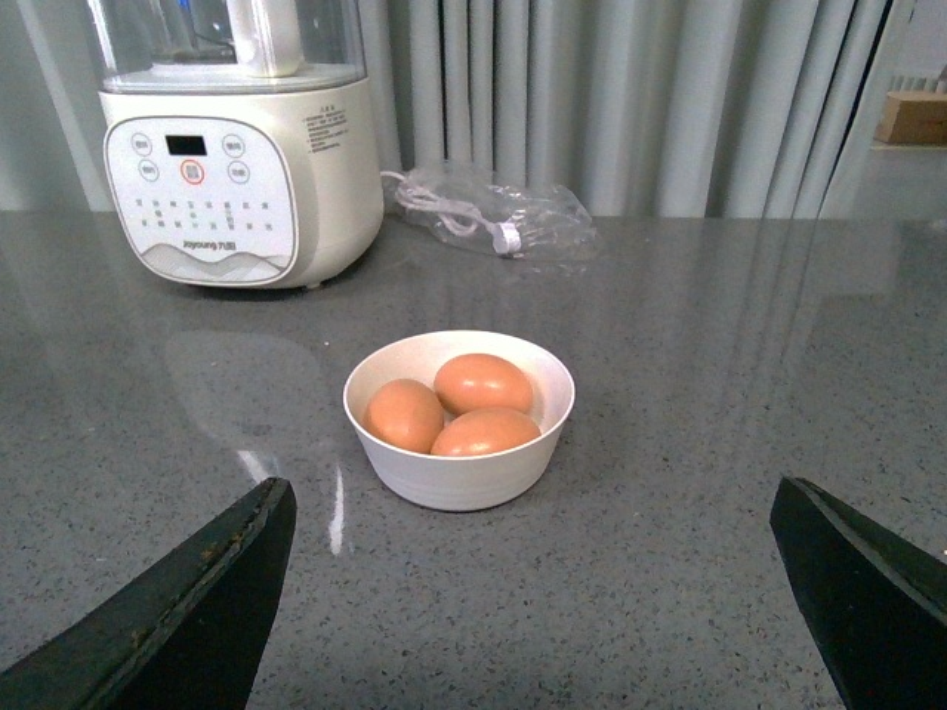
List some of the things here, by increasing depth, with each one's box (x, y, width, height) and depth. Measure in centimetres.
1. white bowl: [343, 330, 231, 182]; 27.5 cm
2. brown egg: [431, 407, 109, 50]; 27.8 cm
3. brown egg: [363, 379, 81, 75]; 29.6 cm
4. brown egg: [434, 354, 100, 62]; 32.6 cm
5. white egg steamer: [89, 0, 294, 288]; 43.0 cm
6. white cable in plastic bag: [382, 161, 216, 99]; 62.8 cm

